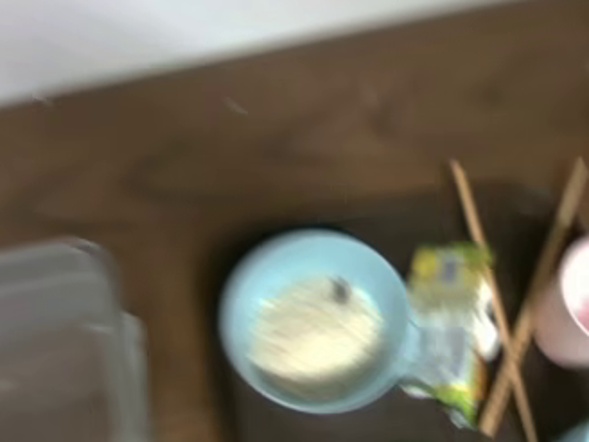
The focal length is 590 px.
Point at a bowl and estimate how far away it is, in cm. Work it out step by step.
Location: (302, 256)
Opposite edges: (219, 321), (410, 321)
Span in the image = 410 − 219 = 191 px
Physical span ≈ 12.4 cm
Depth = focal length × physical span ÷ span in the image = 590 × 12.4 ÷ 191 = 38.3 cm
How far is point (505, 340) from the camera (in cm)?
42.9
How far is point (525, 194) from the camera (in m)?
0.49
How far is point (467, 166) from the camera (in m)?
0.49
